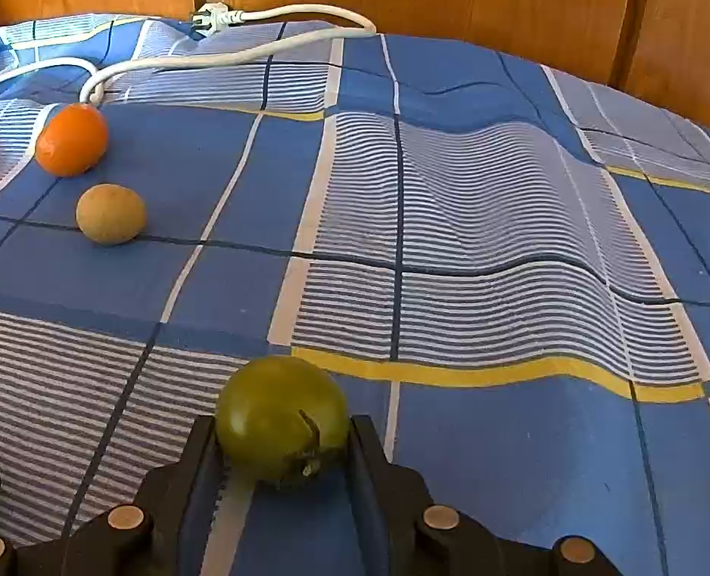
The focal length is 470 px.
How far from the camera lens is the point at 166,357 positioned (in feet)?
0.451

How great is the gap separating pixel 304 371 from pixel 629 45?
43.8 centimetres

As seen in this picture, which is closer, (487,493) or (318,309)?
(487,493)

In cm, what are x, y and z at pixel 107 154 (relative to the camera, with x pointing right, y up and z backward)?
(-12.8, 7.3, -21.4)

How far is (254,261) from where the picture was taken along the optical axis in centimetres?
17.2

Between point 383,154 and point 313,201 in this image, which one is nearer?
point 313,201

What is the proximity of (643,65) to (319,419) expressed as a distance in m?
0.456

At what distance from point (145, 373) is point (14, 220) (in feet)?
0.397

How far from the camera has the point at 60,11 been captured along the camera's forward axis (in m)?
0.329

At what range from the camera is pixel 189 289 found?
15.9 cm

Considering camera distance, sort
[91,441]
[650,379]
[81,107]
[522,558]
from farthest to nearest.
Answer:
1. [81,107]
2. [650,379]
3. [91,441]
4. [522,558]

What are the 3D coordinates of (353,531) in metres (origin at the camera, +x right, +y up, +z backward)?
(0.001, -0.061, -0.106)

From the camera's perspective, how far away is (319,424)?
10.3cm

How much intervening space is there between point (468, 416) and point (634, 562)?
7.2 centimetres

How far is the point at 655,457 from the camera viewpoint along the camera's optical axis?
0.124 m

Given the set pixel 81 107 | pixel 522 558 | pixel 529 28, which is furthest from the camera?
pixel 529 28

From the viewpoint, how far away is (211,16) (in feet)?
1.109

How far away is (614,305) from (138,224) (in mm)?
193

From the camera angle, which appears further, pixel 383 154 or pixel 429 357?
pixel 383 154

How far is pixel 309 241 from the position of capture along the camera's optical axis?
18.2 centimetres

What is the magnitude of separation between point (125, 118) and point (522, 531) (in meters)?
0.275

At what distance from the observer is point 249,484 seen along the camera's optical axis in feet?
0.366

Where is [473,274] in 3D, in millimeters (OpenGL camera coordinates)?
(45, 5, -174)
